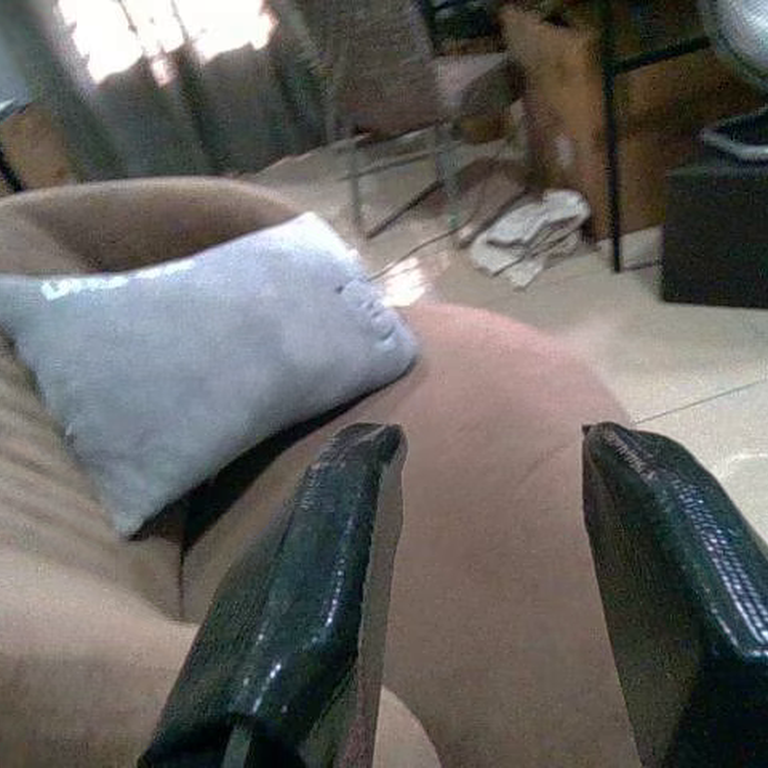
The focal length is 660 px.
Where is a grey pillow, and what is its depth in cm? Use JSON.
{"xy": [167, 367], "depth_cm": 61.9}
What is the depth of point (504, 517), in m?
0.570
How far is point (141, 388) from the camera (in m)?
0.605
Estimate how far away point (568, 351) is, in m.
0.782
